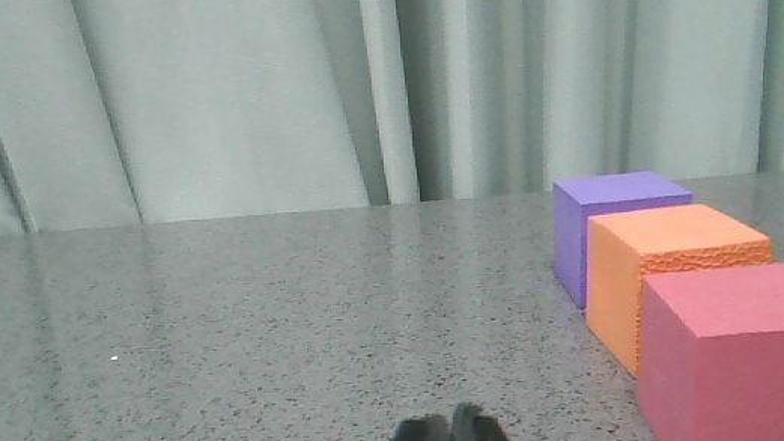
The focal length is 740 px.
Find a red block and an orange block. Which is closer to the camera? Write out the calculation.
Red block: pixel (757, 377), depth: about 23.7 cm
Orange block: pixel (637, 244), depth: about 31.6 cm
Compare the depths: 23.7 < 31.6
Closer to the camera: red block
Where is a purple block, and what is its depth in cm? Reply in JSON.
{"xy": [581, 199], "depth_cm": 39.5}
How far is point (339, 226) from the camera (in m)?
0.59
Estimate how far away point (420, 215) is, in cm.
61.1
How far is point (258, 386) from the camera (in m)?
0.35
